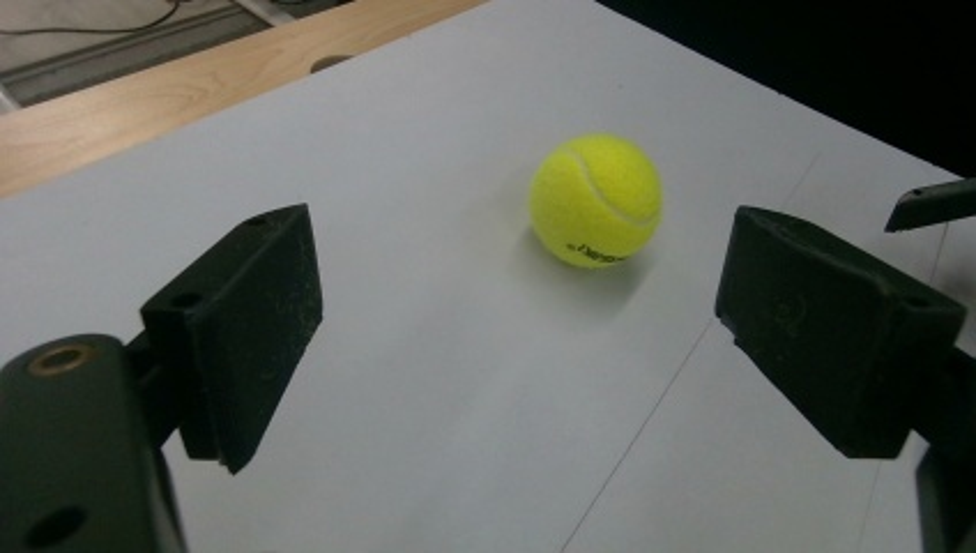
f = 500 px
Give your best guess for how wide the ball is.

~0.064 m

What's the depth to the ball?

~0.223 m

